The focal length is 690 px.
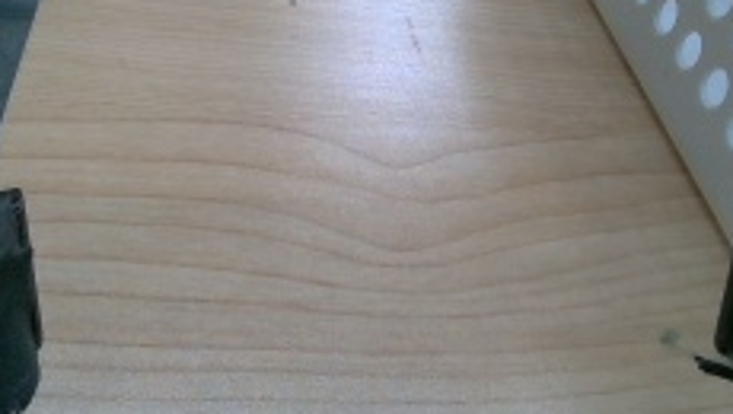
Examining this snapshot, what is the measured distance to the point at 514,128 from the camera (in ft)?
0.613

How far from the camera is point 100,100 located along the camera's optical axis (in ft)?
0.530

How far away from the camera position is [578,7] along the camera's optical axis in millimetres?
236

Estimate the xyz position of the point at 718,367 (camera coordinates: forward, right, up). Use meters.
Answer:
(0.148, 0.072, -0.033)

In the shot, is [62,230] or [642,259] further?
[642,259]

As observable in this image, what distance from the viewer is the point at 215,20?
0.626 feet

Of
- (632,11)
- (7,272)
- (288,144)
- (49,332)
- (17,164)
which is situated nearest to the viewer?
(7,272)

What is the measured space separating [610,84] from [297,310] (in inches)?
4.95

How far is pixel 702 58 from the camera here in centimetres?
18.5

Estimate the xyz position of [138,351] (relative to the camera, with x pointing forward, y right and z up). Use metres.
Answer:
(0.122, -0.041, -0.026)

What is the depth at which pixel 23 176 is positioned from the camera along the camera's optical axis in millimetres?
142

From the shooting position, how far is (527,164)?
0.585 feet

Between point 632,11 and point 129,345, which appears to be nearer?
point 129,345

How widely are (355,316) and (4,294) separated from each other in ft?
0.244

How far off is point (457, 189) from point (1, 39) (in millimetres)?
1280

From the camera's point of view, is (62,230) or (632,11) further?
(632,11)

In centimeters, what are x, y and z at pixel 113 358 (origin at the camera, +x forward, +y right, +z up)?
(12.0, -4.5, -2.7)

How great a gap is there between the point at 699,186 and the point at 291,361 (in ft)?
0.389

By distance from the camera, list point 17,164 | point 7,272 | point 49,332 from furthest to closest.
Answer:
point 17,164 > point 49,332 > point 7,272

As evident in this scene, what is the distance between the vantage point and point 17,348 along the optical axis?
7.9 centimetres

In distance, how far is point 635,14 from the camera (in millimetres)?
213

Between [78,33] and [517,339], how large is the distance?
0.133 meters

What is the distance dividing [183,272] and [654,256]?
0.353ft
